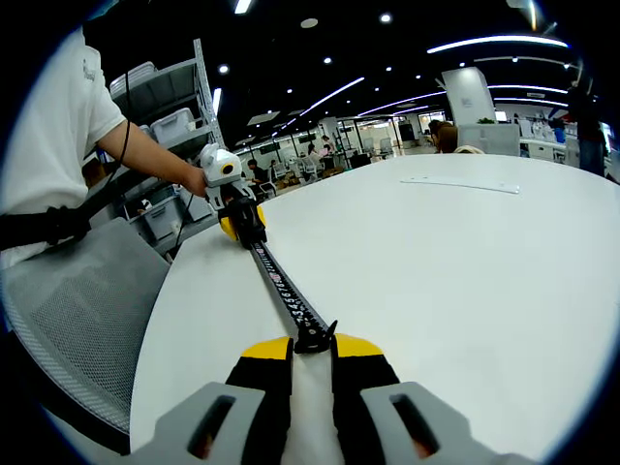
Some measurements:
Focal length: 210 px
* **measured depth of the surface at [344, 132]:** 5.319 metres
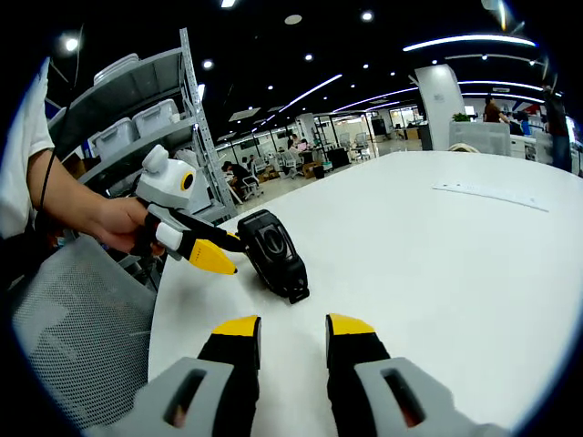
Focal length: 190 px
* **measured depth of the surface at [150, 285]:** 1.001 metres
